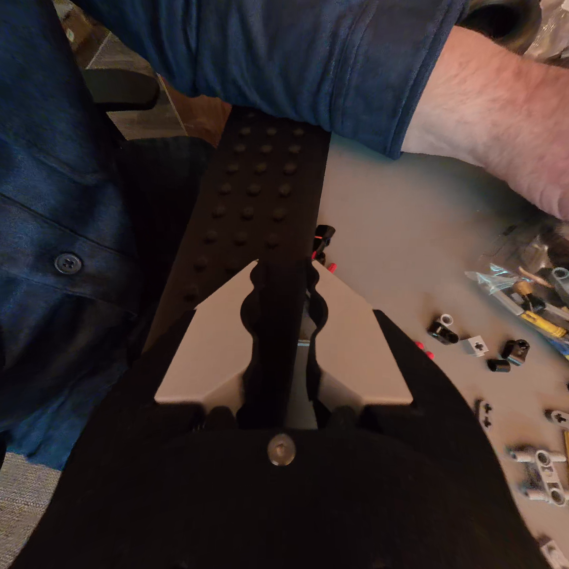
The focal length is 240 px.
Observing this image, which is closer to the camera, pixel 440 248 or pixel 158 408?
pixel 158 408

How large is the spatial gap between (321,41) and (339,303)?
0.173 metres

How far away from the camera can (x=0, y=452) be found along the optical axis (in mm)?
247

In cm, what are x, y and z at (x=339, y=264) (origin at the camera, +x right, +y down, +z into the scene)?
(4.2, -1.5, 18.1)

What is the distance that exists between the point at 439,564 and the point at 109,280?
229 mm

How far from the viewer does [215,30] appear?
17.4 centimetres

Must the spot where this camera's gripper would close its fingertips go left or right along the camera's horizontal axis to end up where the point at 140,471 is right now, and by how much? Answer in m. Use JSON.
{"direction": "left", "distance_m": 0.028}

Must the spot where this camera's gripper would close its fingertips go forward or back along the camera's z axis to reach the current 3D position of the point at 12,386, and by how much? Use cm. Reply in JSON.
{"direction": "forward", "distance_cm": 3.2}

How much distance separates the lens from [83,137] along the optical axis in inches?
6.70

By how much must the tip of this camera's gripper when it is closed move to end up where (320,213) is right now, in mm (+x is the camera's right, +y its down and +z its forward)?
(29, -44, 47)

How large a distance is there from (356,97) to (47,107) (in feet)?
0.659

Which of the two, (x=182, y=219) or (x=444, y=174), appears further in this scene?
(x=182, y=219)

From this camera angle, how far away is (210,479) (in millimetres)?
45

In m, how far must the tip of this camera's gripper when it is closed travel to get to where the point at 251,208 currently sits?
0.054

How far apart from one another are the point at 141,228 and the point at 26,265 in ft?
0.474

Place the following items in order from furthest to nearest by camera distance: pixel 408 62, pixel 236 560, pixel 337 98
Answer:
pixel 337 98 > pixel 408 62 > pixel 236 560

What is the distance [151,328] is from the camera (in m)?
0.145

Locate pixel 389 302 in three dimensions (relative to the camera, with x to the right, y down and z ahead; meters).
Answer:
(0.074, 0.013, 0.168)

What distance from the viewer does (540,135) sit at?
125 millimetres

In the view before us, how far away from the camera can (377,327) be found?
0.086 metres

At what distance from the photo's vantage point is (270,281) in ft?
0.504

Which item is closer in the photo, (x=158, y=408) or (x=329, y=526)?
(x=329, y=526)

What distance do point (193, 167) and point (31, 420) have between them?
1.159ft

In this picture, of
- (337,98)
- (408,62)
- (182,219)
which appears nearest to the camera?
(408,62)

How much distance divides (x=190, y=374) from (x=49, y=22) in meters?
0.238

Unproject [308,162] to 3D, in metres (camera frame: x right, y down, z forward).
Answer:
(0.020, -0.098, 0.191)

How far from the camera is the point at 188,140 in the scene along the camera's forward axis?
1.201 ft
